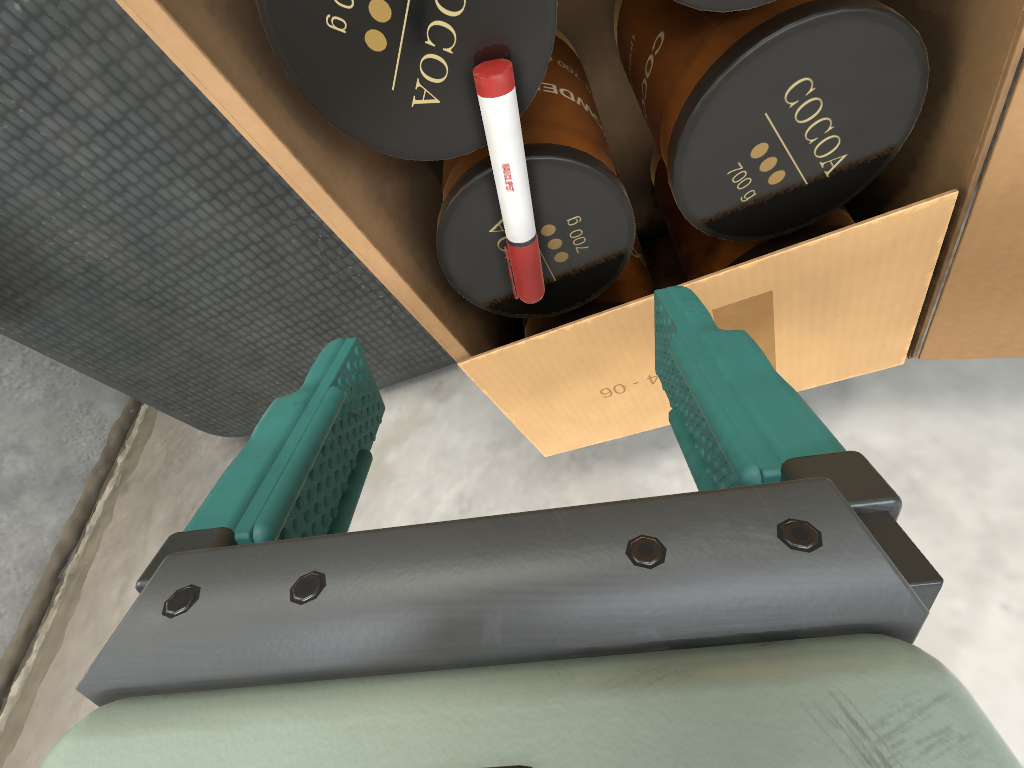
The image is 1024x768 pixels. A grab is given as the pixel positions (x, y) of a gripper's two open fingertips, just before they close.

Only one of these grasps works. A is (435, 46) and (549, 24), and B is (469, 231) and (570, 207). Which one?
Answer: B

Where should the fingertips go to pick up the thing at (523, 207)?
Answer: [[479, 204], [551, 192]]

